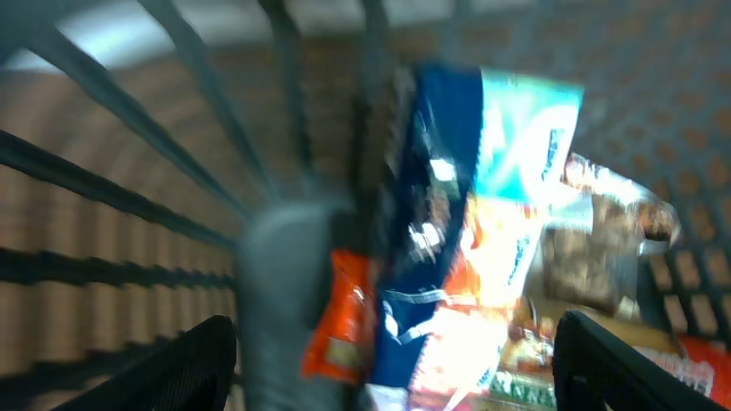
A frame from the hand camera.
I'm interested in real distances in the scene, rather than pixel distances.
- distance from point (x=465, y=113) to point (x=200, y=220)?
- Roughly 175mm
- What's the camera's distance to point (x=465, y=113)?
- Roughly 153mm
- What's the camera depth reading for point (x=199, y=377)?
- Roughly 80mm
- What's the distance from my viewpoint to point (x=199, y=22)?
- Roughly 133mm
